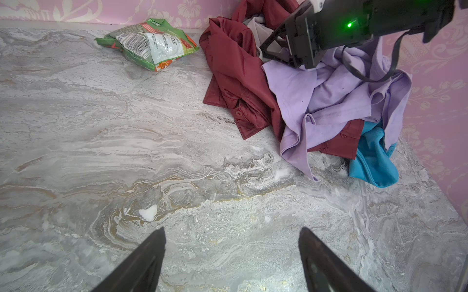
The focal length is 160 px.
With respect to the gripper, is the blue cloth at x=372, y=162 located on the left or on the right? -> Right for the blue cloth at x=372, y=162.
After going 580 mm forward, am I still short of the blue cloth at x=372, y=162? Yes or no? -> No
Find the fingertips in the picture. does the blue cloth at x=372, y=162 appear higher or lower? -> The blue cloth at x=372, y=162 is higher in the picture.
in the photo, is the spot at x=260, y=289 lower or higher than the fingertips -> In the photo, the spot at x=260, y=289 appears lower than the fingertips.
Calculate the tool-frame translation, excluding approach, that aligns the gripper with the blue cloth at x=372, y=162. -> It's 310 mm to the right and 107 mm down in the gripper's frame.
